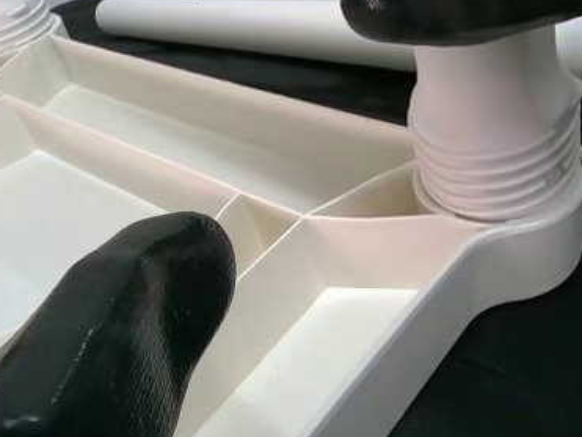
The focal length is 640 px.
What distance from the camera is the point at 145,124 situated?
329mm

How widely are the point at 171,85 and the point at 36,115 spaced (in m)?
0.07

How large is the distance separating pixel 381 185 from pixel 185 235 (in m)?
0.11

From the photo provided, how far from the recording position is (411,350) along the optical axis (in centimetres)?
15.7

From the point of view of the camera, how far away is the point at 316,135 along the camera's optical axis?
239mm

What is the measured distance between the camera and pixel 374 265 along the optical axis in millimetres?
189

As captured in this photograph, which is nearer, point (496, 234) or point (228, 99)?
point (496, 234)

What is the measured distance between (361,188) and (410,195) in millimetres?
15

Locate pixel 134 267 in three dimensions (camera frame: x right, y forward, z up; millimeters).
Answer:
(-18, 77, -6)

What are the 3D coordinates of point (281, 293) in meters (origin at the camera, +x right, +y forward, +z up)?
(-0.002, 0.187, -0.022)

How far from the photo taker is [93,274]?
0.08 metres

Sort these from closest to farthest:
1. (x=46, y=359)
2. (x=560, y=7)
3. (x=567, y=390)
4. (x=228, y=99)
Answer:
(x=46, y=359), (x=560, y=7), (x=567, y=390), (x=228, y=99)

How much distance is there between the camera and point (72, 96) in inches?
15.50

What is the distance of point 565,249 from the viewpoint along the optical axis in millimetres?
169

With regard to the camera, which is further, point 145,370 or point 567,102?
point 567,102

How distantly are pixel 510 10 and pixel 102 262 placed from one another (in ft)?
0.26

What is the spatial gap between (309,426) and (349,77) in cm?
20.6

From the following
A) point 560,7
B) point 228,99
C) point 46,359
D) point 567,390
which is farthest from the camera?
point 228,99

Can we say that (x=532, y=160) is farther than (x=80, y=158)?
No

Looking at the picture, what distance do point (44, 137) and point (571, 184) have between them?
0.26 metres

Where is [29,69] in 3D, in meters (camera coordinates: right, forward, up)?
(-0.152, 0.384, 0.087)

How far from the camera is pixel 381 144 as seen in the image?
0.698 ft

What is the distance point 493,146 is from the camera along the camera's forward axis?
0.15m
